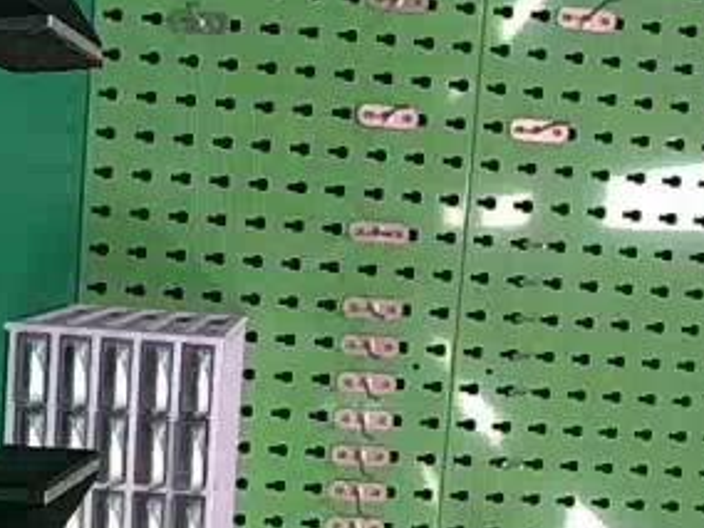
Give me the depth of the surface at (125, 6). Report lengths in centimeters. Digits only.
65.3

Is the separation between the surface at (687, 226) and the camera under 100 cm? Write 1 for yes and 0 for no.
1

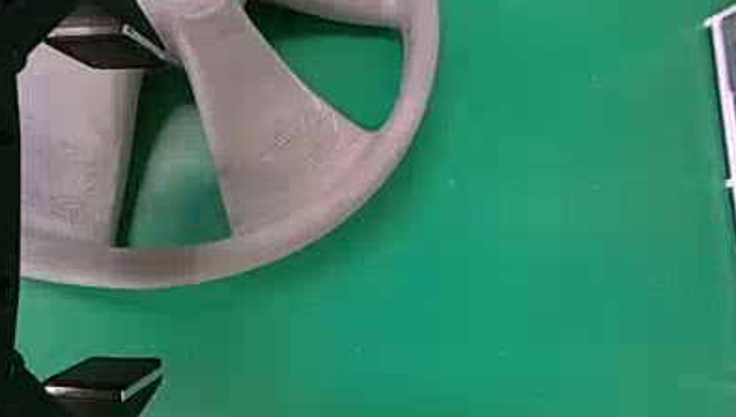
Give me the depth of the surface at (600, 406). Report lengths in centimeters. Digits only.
27.5

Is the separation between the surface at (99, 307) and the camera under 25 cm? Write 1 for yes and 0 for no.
1

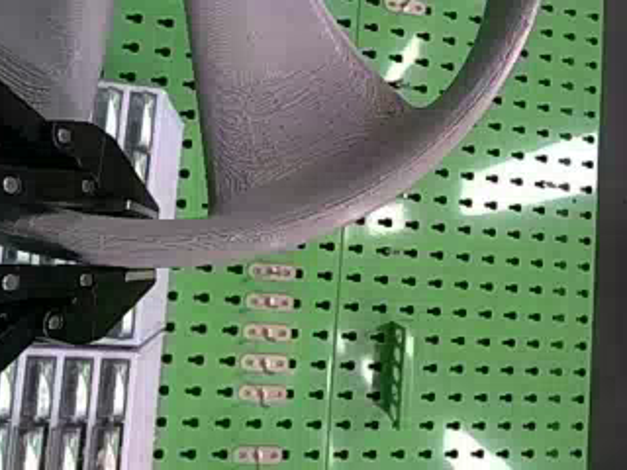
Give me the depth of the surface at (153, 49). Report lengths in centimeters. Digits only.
68.6

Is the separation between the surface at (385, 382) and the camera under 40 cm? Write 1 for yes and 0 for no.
0

